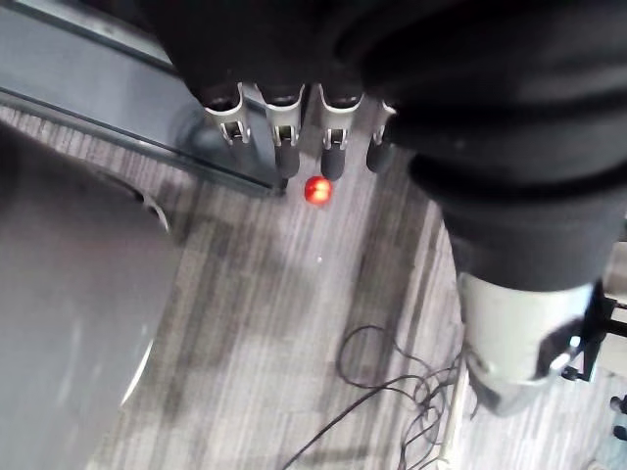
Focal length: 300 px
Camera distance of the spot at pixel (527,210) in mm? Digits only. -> 77
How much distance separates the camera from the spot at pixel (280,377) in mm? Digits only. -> 664
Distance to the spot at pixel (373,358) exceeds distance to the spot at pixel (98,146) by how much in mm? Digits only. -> 259
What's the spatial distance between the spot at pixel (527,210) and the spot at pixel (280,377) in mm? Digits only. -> 679
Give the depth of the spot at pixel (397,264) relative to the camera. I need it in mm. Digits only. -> 768
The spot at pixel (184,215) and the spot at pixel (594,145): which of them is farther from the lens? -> spot at pixel (184,215)
